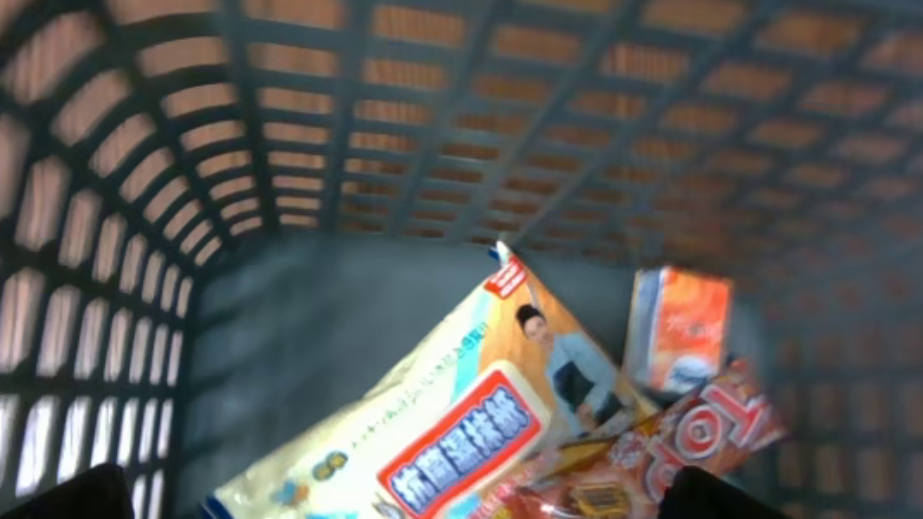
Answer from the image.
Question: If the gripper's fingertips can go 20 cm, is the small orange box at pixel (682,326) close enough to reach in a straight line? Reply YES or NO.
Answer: NO

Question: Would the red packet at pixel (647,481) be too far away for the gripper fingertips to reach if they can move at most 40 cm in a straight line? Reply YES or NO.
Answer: NO

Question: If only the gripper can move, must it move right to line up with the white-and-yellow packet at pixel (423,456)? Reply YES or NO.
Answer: YES

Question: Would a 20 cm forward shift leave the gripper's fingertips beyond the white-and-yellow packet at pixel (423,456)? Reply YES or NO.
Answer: YES

